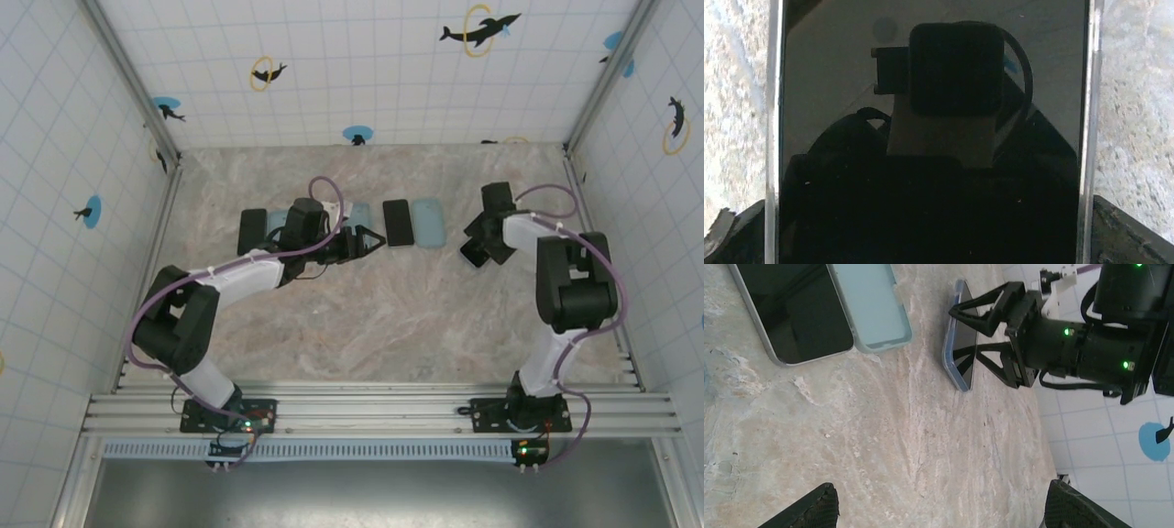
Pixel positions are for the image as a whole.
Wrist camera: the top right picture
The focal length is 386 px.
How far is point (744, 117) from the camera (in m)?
0.121
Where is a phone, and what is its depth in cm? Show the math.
Location: (932, 128)
Opposite edges: (770, 116), (1095, 121)
Span in pixels = √((1095 - 770)² + (121 - 116)²) = 325 px
Real span ≈ 7.5 cm
Distance = focal length × real span / span in pixels = 386 × 7.5 / 325 = 8.9 cm
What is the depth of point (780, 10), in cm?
9.0
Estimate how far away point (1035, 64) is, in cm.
8.8
